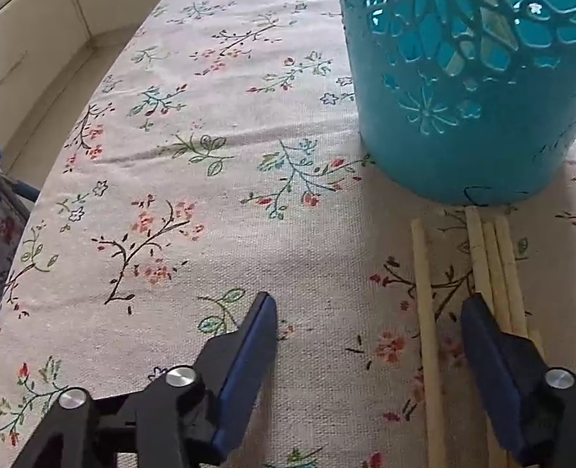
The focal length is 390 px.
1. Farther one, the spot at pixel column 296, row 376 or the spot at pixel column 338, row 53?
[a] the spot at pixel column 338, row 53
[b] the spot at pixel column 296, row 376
[a]
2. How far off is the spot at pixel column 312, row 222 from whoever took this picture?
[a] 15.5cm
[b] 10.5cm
[a]
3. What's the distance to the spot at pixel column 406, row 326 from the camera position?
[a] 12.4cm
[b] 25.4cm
[a]
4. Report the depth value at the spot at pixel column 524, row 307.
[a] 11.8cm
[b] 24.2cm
[a]
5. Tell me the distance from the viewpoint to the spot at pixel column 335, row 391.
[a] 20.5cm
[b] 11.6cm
[b]
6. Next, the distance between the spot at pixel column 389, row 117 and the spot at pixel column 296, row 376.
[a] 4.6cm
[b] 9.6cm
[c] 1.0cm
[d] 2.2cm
[b]
